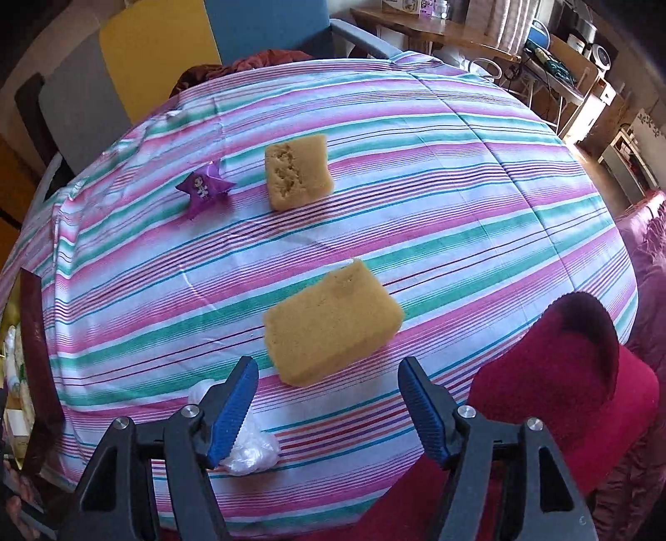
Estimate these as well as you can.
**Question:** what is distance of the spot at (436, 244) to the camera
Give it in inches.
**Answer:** 8.0 in.

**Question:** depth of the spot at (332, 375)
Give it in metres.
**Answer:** 0.173 m.

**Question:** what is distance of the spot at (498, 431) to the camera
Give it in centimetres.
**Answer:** 6.2 cm.

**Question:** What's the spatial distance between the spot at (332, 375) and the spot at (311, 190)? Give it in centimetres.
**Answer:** 14.7 cm.

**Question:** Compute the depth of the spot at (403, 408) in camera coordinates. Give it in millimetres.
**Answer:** 160 mm.

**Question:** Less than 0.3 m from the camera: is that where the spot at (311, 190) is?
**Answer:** Yep.

